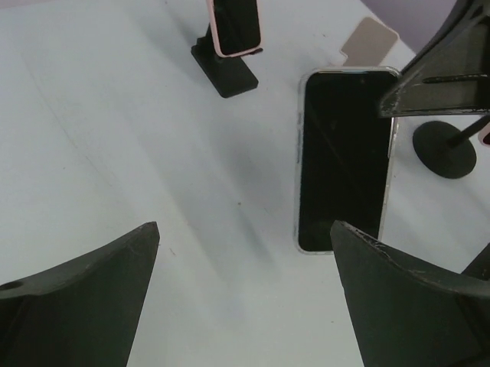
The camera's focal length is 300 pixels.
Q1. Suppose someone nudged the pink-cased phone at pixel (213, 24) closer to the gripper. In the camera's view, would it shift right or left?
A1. right

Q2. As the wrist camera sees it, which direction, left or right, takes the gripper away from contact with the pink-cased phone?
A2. right

